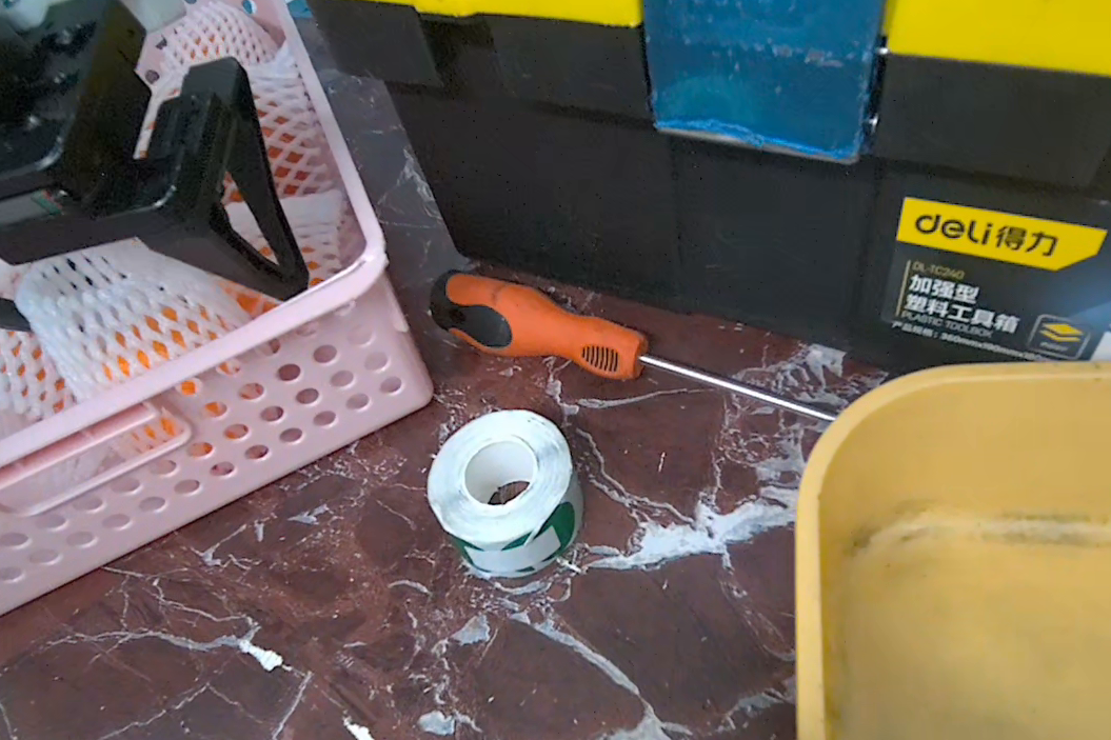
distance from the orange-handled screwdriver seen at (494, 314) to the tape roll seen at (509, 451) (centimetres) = 6.8
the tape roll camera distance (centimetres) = 26.7
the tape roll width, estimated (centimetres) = 5.0
